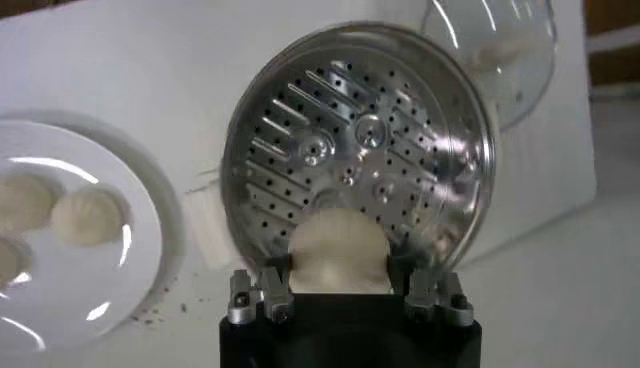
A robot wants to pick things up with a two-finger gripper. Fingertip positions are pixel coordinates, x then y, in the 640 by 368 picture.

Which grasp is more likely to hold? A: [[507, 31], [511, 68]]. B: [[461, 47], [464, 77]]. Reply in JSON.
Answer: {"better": "A", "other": "slips"}

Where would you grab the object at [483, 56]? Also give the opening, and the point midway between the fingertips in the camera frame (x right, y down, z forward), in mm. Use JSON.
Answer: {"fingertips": [[490, 40], [494, 72]], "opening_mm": 55, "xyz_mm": [296, -226, 570]}

